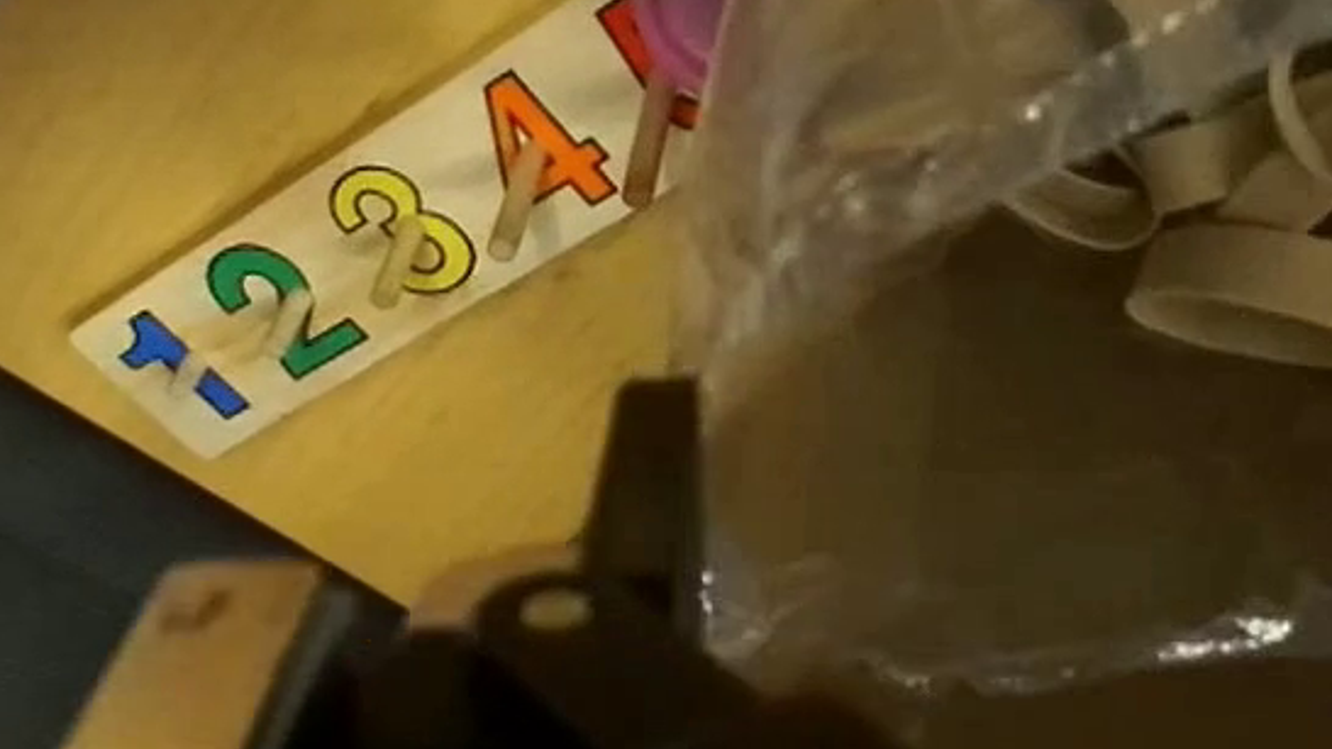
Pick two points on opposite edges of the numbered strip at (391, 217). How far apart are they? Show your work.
True size ≈ 5.2 cm
Edges: (347, 150), (455, 315)
Apparent size = √((455 - 347)² + (315 - 150)²) = 197 px
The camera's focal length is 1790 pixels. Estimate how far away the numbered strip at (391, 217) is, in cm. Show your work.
Depth = focal length × true size / apparent size = 1790 × 5.2 / 197 = 47.2 cm
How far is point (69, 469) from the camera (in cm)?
50.0
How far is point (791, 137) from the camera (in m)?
0.172
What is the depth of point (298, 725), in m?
0.106
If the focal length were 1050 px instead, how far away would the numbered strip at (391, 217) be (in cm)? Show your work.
Depth = focal length × true size / apparent size = 1050 × 5.2 / 197 = 27.7 cm
